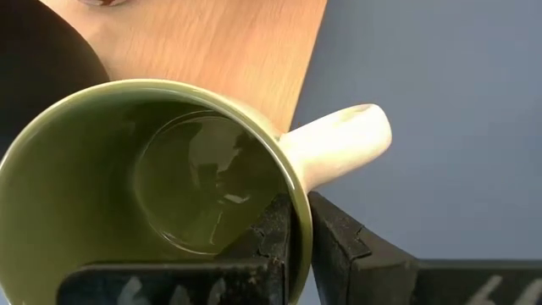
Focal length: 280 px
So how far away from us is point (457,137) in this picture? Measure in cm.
22.6 cm
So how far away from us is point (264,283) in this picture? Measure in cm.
3.6 cm
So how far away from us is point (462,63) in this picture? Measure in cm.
22.8 cm
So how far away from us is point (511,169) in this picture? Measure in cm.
22.5 cm
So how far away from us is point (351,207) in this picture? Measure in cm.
22.2 cm
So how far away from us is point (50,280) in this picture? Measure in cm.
9.7 cm
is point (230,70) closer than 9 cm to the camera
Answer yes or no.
no
